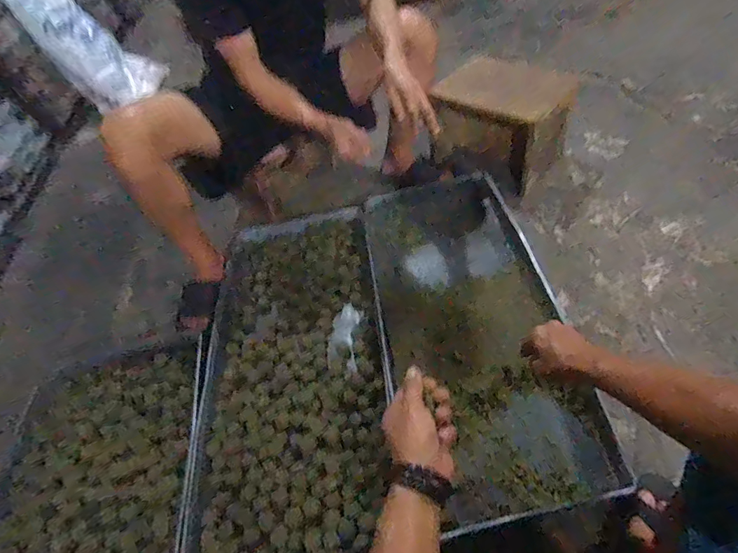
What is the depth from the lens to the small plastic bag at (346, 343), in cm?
92.6
